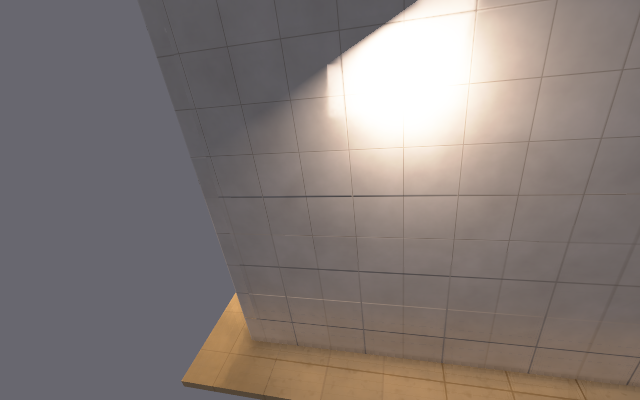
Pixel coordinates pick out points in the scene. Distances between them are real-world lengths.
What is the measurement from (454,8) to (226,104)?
32.61 inches

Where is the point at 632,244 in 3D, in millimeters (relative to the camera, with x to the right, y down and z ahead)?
(1123, 160, 1094)

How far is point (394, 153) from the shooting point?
44.30 inches

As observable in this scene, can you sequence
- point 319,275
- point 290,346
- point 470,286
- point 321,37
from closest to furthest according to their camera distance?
point 321,37
point 470,286
point 319,275
point 290,346

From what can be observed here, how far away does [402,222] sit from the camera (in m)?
1.256

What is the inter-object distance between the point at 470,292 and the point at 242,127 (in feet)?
3.963

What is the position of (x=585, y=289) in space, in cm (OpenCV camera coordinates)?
(106.4, 35.9, 122.0)

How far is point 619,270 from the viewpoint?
1151mm

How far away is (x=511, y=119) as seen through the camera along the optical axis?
0.987 metres

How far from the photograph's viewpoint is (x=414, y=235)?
50.14 inches

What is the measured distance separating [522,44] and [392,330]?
1.337 meters

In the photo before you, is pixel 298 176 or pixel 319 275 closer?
pixel 298 176

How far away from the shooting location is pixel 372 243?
133.9cm

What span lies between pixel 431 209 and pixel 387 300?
54.3cm

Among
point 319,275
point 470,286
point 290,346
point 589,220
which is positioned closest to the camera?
point 589,220

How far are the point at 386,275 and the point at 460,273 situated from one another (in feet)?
1.033

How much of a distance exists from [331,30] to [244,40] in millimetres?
306

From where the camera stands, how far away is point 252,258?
1.544 m

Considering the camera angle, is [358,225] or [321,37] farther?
[358,225]

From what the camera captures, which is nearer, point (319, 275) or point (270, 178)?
point (270, 178)

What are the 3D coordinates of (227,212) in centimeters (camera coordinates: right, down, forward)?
(-43.6, 5.9, 143.6)

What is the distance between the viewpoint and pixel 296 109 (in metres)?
1.126

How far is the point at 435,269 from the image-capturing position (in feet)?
4.371
